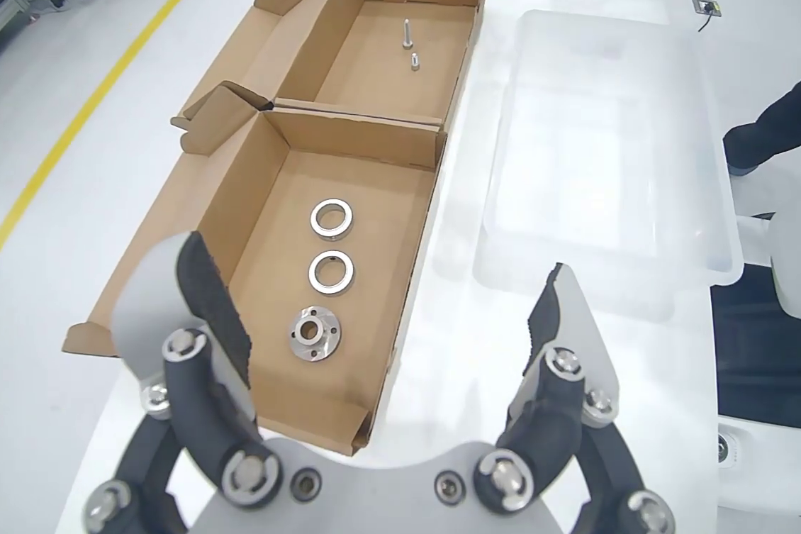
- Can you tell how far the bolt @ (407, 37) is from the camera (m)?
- 0.503 m
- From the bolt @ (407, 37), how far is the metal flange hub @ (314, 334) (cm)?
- 44.9 cm
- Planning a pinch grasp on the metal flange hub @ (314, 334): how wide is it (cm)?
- 5.2 cm
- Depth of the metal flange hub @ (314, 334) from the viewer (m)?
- 0.359 m
